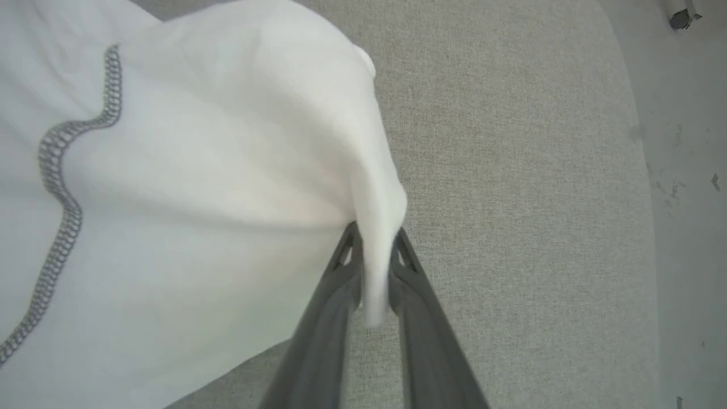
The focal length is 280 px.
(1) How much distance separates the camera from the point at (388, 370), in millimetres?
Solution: 153 millimetres
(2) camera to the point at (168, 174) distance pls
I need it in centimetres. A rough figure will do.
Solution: 13 centimetres
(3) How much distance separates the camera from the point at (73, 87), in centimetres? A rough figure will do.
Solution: 12 centimetres
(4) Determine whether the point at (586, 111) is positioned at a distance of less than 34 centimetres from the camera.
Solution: yes
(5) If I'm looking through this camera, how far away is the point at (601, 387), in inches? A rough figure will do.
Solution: 8 inches
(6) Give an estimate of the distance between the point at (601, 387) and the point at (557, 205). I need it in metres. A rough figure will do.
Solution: 0.14 metres
